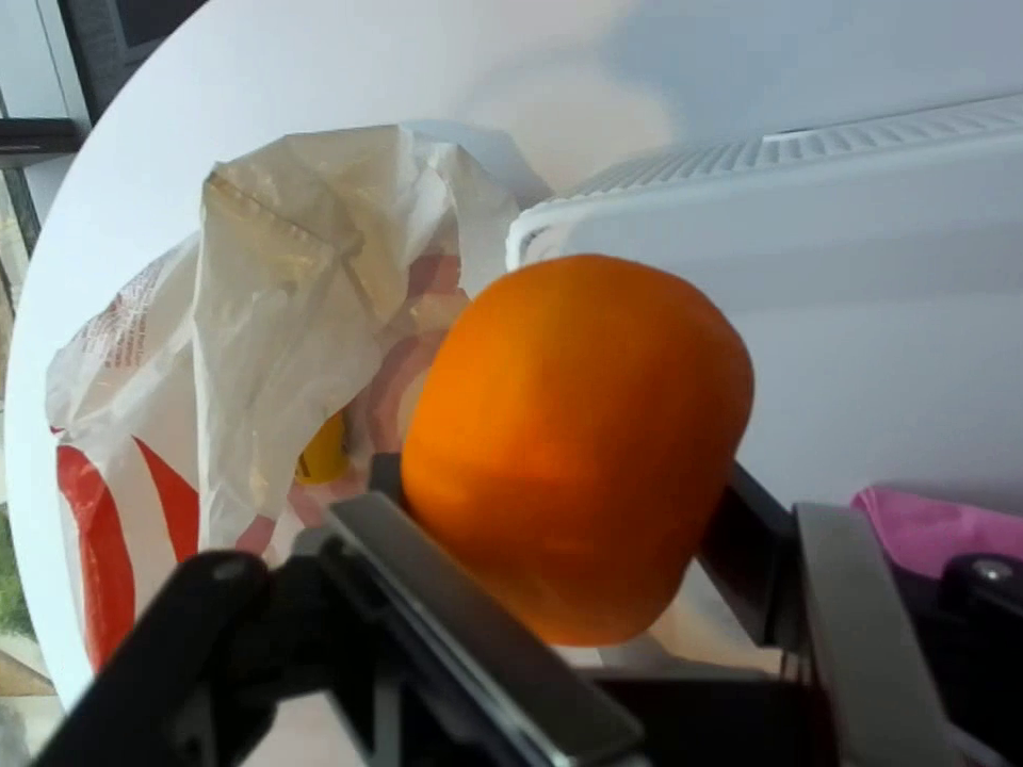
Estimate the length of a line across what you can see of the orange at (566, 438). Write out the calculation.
Real size ≈ 5.4 cm
Opposite edges: (427, 375), (715, 506)
Apparent size = √((715 - 427)² + (506 - 375)²) = 316 px
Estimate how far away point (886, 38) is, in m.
0.325
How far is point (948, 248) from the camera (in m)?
0.207
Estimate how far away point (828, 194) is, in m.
0.211
